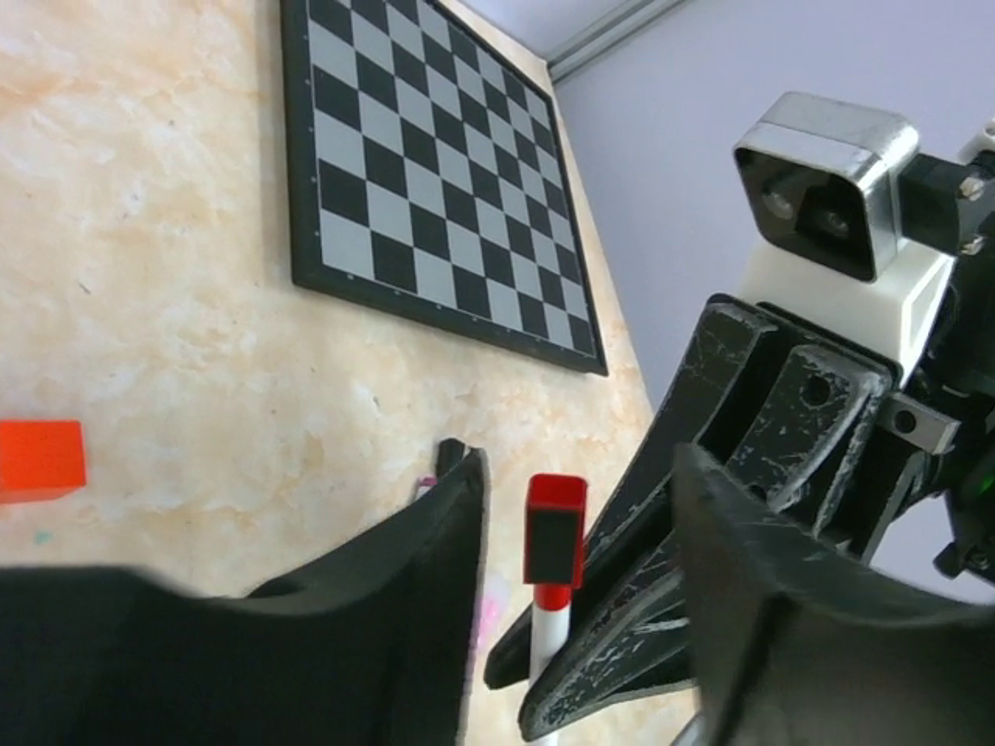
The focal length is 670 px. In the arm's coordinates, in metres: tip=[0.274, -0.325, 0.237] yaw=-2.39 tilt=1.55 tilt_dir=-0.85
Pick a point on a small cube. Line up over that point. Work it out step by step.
Small cube: pixel (27, 451)
Spot straight below the gripper: (107, 633)
Gap right in the image ≈ -0.057 m
Gap up in the image ≈ 0.042 m
Image right, in the arm's axes = (cos(yaw), sin(yaw)) = (cos(-2.39), sin(-2.39)) = (-0.731, -0.683)
Image up, in the arm's axes = (-sin(yaw), cos(yaw)) = (0.683, -0.731)
Move = gap right × image right + gap up × image up = -0.057 × (-0.731, -0.683) + 0.042 × (0.683, -0.731) = (0.070, 0.008) m
New position = tip + move = (0.274, -0.325) + (0.070, 0.008) = (0.344, -0.317) m
Distance to move = √(0.070² + 0.008²) = 0.070 m
Lined up before the move (within 0.02 m)? 0.070 ≥ 0.02, so no
